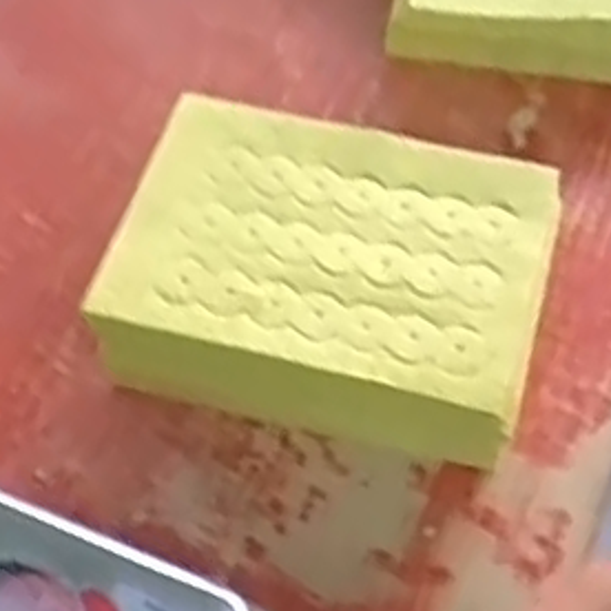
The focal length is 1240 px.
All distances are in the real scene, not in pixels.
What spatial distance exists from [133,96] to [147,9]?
0.059 metres

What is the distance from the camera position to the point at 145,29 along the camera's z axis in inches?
24.63

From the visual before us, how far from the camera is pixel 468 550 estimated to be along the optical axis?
463mm

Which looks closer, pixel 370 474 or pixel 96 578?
pixel 96 578

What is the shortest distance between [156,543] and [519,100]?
0.277 meters

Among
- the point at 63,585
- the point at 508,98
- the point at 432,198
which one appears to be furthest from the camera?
the point at 508,98

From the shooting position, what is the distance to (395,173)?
0.506m

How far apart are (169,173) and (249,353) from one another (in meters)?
0.091

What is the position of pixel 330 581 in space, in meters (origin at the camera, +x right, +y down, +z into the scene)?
(0.010, 0.103, 0.457)

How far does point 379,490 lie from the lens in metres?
0.479

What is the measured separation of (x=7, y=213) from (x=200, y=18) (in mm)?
146

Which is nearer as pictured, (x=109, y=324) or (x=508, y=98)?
(x=109, y=324)

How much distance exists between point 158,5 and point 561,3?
0.197 meters

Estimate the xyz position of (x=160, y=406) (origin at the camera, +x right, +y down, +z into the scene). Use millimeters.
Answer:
(-58, 40, 494)

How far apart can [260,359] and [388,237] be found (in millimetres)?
74

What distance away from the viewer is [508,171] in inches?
19.87

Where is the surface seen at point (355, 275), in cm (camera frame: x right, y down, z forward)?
(1.9, -1.1, 47.7)

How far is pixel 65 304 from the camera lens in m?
0.522

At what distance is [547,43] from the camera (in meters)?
0.585

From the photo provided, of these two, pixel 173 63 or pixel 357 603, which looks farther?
pixel 173 63

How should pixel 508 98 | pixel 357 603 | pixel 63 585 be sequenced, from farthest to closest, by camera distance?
pixel 508 98
pixel 357 603
pixel 63 585

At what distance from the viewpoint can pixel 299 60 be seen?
60.9 centimetres

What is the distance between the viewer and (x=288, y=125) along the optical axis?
0.517 m
